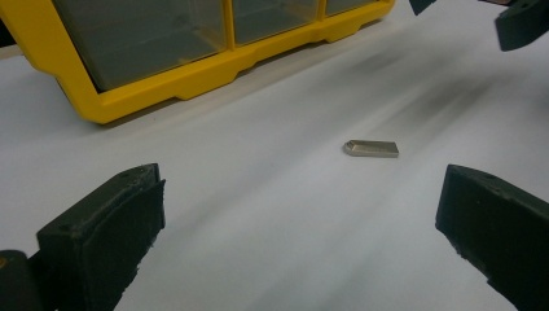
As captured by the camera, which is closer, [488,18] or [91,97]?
[91,97]

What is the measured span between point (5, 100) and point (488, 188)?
0.338 meters

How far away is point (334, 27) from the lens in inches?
12.87

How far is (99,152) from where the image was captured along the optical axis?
0.204 meters

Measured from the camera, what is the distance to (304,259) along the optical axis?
15.2 cm

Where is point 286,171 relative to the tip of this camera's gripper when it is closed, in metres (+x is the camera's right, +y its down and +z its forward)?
(-0.001, 0.004, 0.082)

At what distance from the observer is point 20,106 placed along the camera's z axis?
0.775ft

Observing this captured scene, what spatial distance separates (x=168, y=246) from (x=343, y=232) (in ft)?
0.326

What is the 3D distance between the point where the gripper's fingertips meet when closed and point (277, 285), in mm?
66

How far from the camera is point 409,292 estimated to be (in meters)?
0.141

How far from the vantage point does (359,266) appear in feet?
0.493

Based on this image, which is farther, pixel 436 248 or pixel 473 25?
pixel 473 25

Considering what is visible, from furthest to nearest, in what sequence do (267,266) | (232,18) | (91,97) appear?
(232,18), (91,97), (267,266)

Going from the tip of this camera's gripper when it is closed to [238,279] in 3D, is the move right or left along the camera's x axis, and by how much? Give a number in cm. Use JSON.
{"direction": "left", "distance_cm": 2.8}

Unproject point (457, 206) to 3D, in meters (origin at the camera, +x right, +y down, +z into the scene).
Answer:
(0.047, 0.013, 0.072)

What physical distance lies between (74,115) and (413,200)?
267 millimetres

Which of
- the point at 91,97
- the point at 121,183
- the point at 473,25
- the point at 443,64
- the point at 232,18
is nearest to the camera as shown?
the point at 121,183

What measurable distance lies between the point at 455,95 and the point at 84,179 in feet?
1.048

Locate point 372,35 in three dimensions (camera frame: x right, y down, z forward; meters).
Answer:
(0.126, -0.154, 0.360)

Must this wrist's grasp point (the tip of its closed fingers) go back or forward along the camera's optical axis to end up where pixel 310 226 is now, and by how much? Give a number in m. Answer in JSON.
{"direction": "forward", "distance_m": 0.053}

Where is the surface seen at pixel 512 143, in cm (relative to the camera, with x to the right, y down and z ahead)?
(18.9, -1.0, 22.2)

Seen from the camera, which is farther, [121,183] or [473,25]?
[473,25]

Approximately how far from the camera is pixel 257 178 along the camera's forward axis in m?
0.191

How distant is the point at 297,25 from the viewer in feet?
0.992

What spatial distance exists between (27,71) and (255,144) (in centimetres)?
24.7

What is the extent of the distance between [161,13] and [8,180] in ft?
0.502

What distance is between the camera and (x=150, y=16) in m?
0.199
